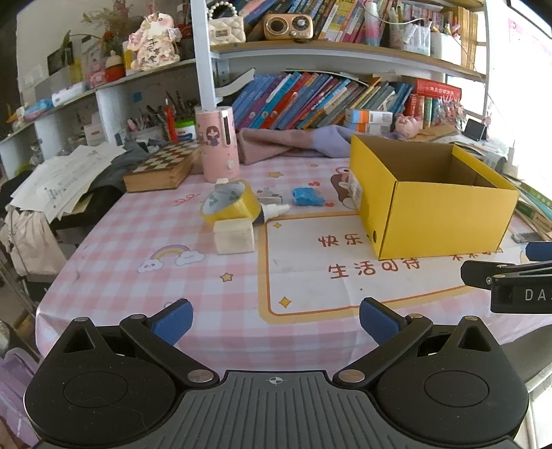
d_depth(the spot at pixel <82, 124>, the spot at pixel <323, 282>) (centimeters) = 56.4
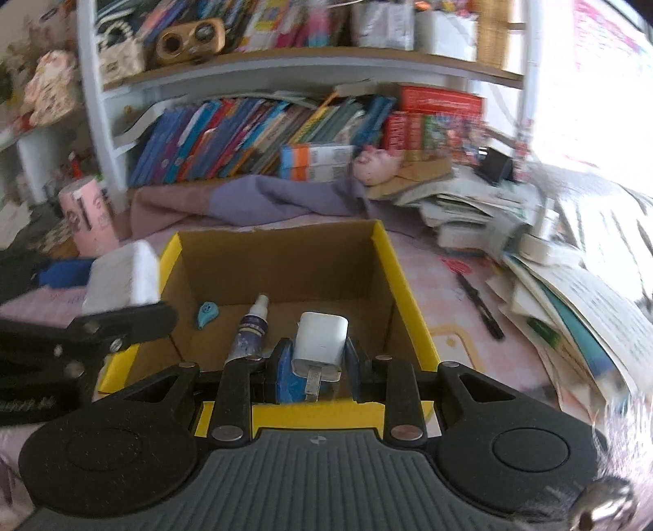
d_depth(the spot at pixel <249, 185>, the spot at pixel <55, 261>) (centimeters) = 44.3
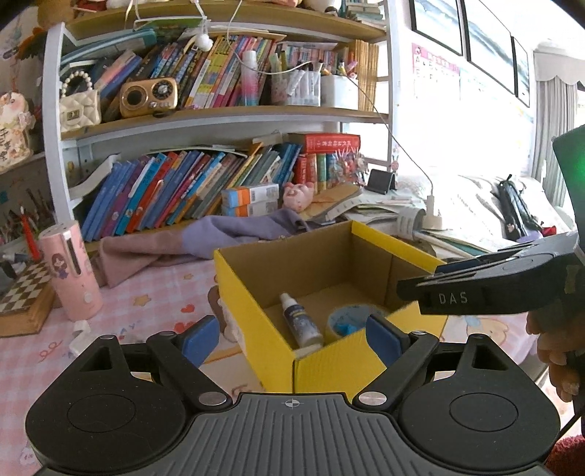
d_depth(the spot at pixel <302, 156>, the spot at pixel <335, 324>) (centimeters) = 44.6
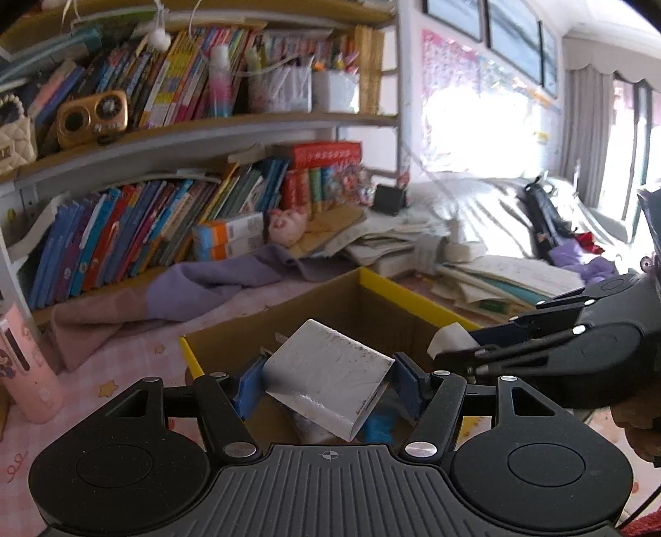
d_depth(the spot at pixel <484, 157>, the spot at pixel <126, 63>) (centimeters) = 113.4
